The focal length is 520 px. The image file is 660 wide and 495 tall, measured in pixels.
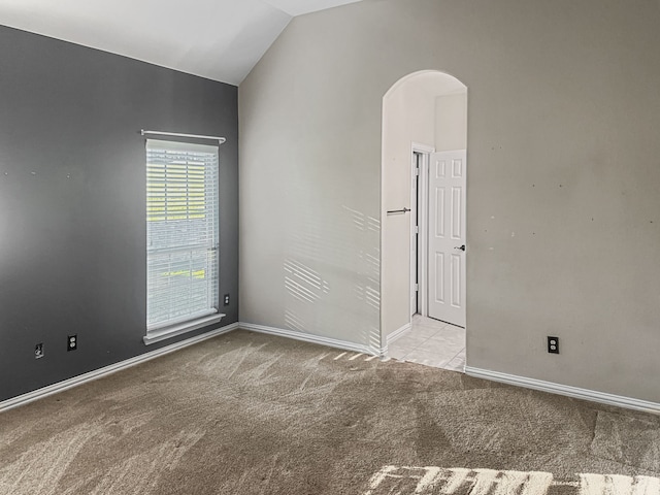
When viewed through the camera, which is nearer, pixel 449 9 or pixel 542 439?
pixel 542 439

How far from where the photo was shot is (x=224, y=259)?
5.19 meters

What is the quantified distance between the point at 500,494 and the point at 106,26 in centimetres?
393

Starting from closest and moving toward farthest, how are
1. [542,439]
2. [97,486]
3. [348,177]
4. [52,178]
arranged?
[97,486] < [542,439] < [52,178] < [348,177]

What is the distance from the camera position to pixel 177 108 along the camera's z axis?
4.57m

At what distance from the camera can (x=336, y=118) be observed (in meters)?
4.59

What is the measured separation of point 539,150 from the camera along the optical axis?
3664 millimetres

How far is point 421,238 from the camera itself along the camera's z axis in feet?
19.5

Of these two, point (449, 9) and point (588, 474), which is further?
point (449, 9)

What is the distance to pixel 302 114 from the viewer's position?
4.79 m

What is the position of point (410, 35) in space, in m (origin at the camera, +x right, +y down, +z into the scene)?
(0.65, -1.70, 4.14)

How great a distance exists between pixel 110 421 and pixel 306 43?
349cm

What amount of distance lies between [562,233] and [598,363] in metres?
0.93

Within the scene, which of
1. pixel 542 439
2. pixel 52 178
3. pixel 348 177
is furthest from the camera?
pixel 348 177

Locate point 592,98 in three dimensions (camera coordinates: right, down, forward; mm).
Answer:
(1764, -1001, 3467)

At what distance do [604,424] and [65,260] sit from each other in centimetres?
381

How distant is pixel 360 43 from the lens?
4387mm

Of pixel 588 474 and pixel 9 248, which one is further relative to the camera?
pixel 9 248

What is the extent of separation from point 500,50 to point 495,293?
180 centimetres

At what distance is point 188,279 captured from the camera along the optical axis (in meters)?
4.81

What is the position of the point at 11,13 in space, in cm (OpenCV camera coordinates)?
(-202, -148, 327)

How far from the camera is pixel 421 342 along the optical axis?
4988 millimetres

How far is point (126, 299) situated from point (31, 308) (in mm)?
781
